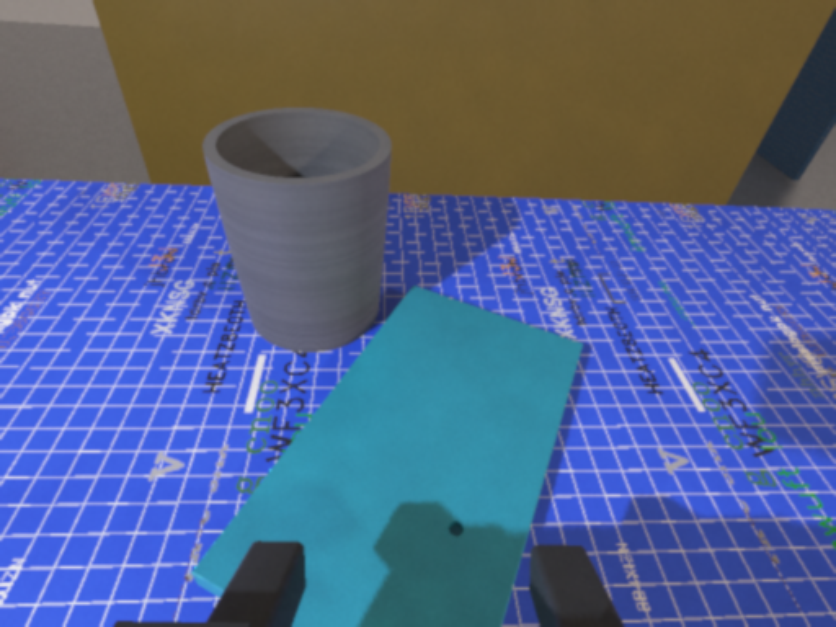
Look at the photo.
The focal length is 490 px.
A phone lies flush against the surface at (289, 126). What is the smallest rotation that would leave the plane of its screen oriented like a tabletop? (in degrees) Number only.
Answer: 89
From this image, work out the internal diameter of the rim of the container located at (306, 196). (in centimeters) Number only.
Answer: 6
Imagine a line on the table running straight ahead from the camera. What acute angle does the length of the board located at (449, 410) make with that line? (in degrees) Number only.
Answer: 21
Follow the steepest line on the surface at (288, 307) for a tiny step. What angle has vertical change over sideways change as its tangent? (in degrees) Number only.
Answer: 87
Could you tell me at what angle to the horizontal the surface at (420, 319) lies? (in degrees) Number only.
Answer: 0
